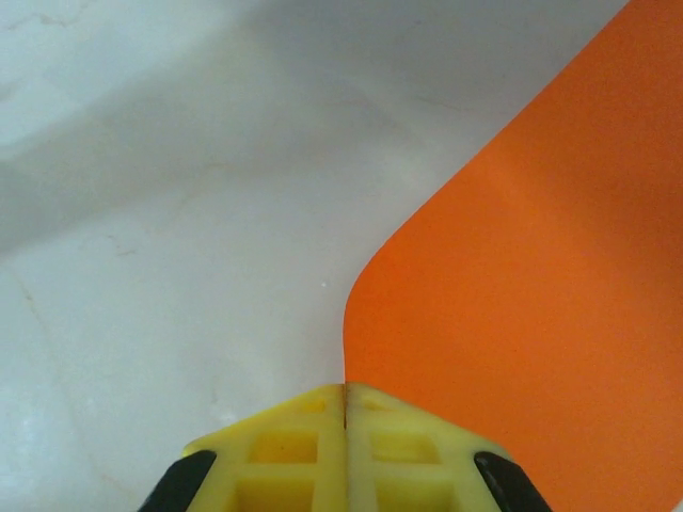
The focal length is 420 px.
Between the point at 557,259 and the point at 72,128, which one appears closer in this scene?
the point at 557,259

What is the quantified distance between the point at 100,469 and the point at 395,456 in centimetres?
14.0

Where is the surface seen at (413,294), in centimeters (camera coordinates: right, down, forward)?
(2.5, 1.3, 14.0)

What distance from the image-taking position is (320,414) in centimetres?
7.6

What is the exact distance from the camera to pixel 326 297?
0.515 feet

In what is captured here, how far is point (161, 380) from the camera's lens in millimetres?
165

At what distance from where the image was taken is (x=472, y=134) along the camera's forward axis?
164 millimetres

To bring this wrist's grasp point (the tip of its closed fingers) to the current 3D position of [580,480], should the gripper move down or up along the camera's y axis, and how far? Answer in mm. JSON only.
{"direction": "down", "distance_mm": 24}

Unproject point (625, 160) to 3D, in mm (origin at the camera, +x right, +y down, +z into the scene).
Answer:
(92, -31, 134)

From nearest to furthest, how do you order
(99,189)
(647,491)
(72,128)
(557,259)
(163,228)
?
(647,491) < (557,259) < (163,228) < (99,189) < (72,128)

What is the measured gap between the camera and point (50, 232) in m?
0.22

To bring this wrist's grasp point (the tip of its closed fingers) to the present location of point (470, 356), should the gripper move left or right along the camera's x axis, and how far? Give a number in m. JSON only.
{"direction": "right", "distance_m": 0.038}

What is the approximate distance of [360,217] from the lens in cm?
16.5

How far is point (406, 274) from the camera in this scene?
0.14 metres

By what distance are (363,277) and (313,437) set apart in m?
0.09

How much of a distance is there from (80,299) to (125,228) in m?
0.04

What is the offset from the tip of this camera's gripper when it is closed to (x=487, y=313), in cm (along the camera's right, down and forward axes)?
(4.4, -1.6, 3.4)

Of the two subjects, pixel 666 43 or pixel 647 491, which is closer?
pixel 647 491

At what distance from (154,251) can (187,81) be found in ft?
0.33

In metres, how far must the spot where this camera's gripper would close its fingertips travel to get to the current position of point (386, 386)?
0.04

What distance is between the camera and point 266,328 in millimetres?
160

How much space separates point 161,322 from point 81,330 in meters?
0.04

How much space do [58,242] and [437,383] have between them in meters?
0.20

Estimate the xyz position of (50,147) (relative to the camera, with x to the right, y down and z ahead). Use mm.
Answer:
(-170, -64, 245)

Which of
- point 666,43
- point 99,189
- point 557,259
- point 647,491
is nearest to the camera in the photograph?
point 647,491

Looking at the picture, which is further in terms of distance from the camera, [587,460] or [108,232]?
[108,232]

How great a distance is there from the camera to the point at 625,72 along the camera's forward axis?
151 mm
